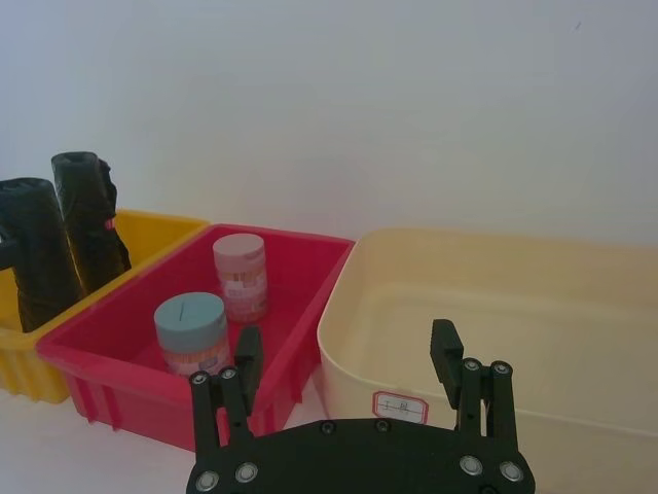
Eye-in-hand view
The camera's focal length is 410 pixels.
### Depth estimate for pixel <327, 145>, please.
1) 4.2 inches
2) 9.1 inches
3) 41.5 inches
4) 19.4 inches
4

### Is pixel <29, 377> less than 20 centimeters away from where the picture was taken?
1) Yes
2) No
2

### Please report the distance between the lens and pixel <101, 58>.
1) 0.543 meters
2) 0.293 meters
1

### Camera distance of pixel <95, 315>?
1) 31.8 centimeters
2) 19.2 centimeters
1

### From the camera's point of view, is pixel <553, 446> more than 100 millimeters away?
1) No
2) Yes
2

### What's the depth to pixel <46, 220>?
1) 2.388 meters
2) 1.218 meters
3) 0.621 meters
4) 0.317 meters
4

